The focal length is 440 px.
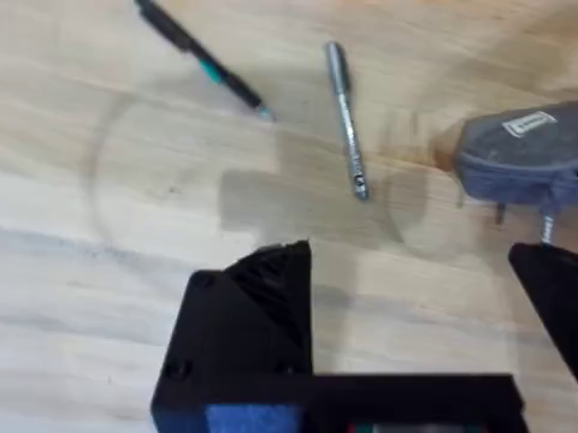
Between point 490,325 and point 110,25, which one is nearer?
point 110,25

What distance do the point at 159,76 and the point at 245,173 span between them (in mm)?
109

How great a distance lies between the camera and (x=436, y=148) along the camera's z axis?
0.413 meters

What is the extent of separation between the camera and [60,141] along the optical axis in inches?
15.27

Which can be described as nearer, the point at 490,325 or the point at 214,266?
the point at 214,266

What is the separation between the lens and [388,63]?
39.6 centimetres

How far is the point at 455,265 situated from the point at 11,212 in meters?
0.416

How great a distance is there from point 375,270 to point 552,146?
189 mm

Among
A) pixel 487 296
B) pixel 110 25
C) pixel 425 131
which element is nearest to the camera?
pixel 110 25

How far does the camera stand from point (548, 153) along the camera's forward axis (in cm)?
33.5

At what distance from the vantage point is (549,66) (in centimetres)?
40.6

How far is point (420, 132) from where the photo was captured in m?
0.409

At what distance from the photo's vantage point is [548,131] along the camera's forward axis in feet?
1.162

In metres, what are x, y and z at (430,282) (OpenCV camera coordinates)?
(0.144, 0.067, 0.438)

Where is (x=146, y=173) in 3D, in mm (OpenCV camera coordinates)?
(-126, -38, 398)

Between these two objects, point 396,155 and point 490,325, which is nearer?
point 396,155

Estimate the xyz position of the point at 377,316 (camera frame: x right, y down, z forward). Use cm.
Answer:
(9.0, 10.2, 44.1)

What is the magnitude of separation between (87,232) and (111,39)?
168 millimetres

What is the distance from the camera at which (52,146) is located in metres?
0.388

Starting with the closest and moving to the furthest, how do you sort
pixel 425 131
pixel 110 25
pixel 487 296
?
pixel 110 25
pixel 425 131
pixel 487 296

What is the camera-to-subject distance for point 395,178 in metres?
0.415

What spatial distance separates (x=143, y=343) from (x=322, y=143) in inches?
10.04

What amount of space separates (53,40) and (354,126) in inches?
10.35
